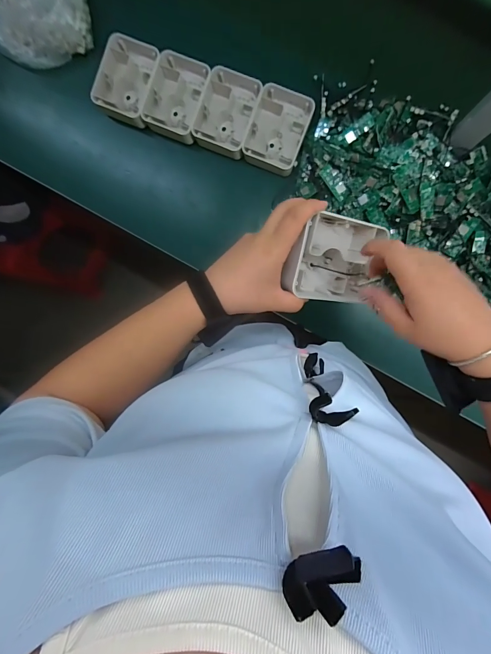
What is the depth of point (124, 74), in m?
0.57
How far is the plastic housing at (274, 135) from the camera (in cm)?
59.1
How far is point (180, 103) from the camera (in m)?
0.57
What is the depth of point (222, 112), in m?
0.57
